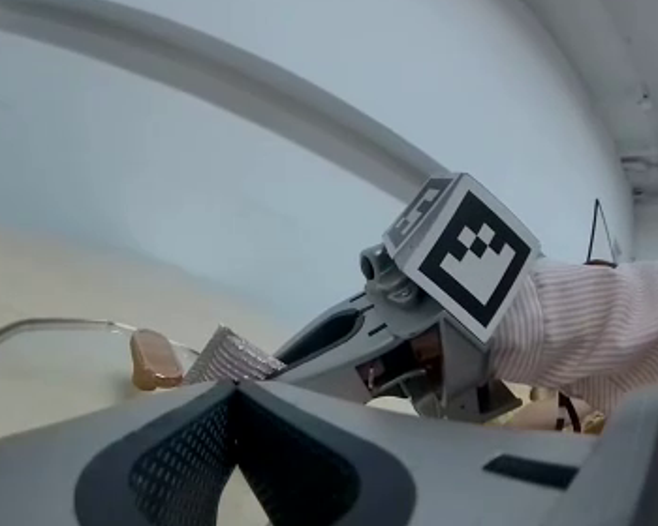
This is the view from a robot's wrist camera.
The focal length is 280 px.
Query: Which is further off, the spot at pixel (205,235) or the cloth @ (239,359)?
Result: the spot at pixel (205,235)
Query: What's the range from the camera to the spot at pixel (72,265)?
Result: approx. 39.6 cm
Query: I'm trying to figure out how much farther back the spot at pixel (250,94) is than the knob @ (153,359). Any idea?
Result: approx. 68.4 cm
